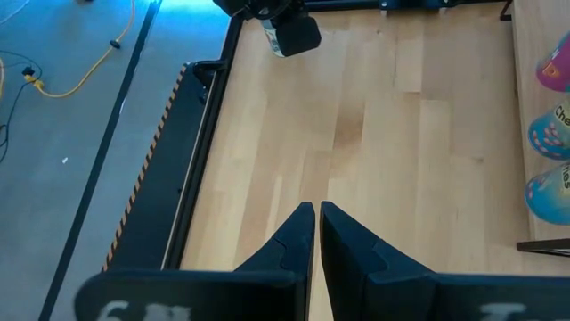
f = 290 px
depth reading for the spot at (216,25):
189.1 centimetres.
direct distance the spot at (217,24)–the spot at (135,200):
122.2 centimetres.
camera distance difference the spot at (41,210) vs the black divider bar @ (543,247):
138.4 centimetres.
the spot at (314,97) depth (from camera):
55.5 centimetres.
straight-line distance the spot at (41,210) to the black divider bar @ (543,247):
228.2 centimetres.
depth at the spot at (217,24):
189.2 centimetres.
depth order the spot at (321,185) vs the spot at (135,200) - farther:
The spot at (135,200).
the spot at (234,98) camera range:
59.9 centimetres.
